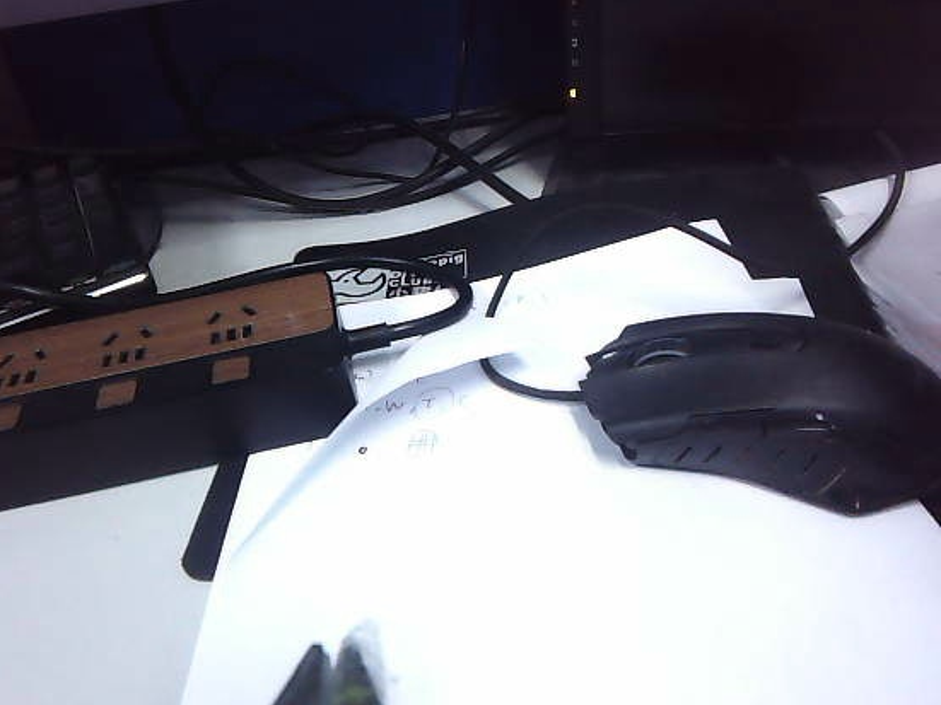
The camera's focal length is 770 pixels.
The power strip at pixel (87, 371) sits 23.5 centimetres from the gripper's fingertips.
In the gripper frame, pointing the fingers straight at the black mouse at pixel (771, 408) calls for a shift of 12.0 centimetres right and 6.1 centimetres down.
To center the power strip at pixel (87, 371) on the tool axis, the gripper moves 11.7 centimetres left and 8.2 centimetres down.
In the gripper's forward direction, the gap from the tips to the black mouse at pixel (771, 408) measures 13.7 centimetres.
